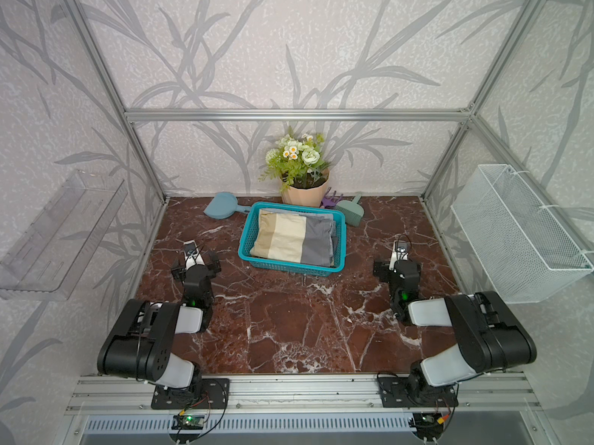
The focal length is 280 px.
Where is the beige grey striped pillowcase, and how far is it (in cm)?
(301, 237), 100.8 cm
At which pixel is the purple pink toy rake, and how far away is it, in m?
(328, 202), 1.212 m
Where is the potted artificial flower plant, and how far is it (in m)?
(297, 162), 0.912 m
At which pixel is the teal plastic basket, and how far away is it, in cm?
(275, 237), 99.7 cm
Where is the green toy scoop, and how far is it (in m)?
(353, 212), 1.167 m
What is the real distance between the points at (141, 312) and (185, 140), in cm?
72.6
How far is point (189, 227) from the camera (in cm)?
113.3
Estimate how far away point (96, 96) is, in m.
0.851
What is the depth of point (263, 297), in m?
0.936
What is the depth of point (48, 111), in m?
0.679
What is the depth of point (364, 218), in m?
1.153
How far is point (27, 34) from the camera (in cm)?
62.4
